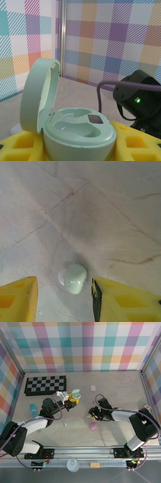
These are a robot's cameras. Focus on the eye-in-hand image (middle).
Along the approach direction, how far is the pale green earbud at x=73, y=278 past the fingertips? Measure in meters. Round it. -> about 0.01 m
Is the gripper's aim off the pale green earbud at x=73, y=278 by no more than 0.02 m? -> yes
